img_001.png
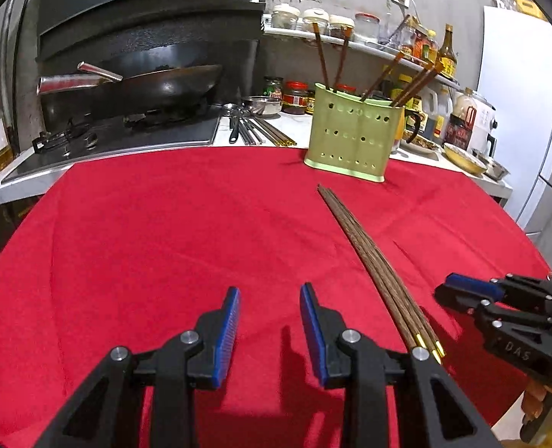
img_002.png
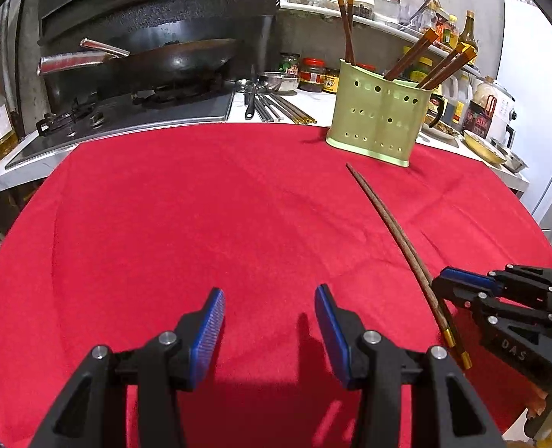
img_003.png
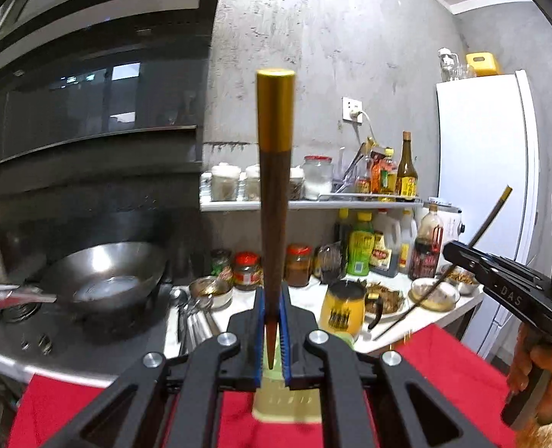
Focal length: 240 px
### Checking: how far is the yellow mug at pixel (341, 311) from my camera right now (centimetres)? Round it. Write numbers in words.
Forty-five centimetres.

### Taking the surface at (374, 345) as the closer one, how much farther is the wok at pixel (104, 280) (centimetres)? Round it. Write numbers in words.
Seven centimetres.

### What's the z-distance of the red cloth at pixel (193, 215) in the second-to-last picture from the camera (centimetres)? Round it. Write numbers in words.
Twenty-one centimetres.

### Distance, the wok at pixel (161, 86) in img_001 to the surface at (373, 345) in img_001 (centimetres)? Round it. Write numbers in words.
Fifty-six centimetres.

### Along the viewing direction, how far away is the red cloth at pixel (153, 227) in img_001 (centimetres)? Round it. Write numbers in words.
Twenty-three centimetres.

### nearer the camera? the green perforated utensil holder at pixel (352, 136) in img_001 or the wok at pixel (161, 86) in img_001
The green perforated utensil holder.

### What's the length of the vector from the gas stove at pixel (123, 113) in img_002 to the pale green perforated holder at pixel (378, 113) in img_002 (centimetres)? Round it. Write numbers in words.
Fifty-five centimetres.

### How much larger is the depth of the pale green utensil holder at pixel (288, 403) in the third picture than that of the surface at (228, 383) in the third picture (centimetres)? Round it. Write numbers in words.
Twenty centimetres.

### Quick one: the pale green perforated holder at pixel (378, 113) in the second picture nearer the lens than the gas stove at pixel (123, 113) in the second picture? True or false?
True.

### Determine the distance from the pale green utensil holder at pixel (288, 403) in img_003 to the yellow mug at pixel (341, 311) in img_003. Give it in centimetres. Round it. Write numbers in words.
Twenty-three centimetres.

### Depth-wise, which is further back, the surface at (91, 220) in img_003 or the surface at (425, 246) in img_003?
The surface at (425, 246) in img_003.

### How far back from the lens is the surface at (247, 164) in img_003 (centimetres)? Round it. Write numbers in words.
Seventy-one centimetres.

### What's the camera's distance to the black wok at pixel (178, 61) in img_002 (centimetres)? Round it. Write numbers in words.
Thirty-seven centimetres.

